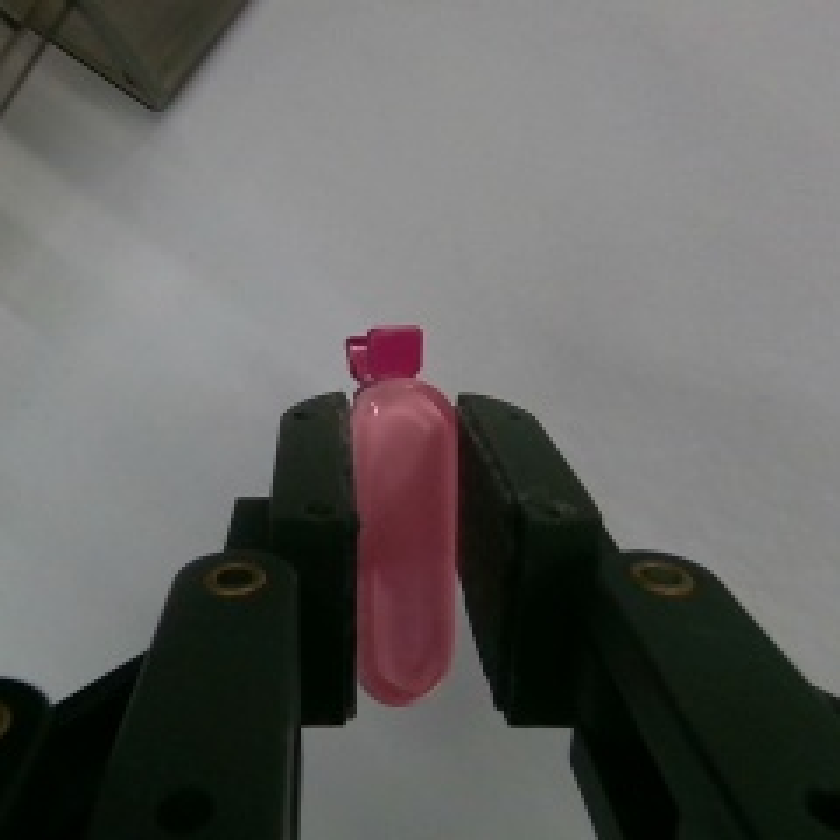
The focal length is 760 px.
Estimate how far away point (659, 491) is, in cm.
14.6
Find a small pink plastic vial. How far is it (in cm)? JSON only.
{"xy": [404, 533], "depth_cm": 9.5}
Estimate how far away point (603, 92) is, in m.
0.16
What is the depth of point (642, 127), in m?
0.16
